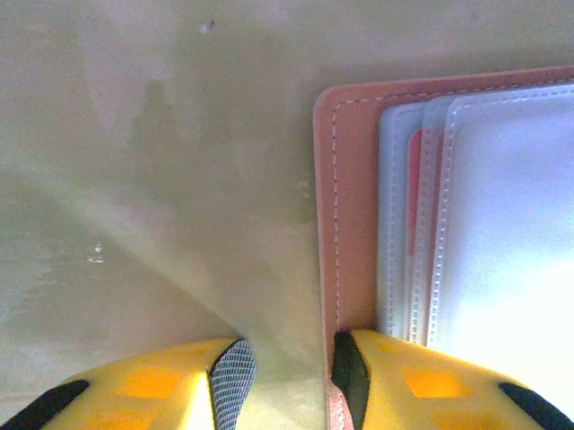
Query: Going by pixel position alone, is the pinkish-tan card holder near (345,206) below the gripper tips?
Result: No.
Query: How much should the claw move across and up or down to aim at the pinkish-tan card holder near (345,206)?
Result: Shift it 1.1 centimeters right and 3.9 centimeters up.
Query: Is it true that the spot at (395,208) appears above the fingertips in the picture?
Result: Yes.
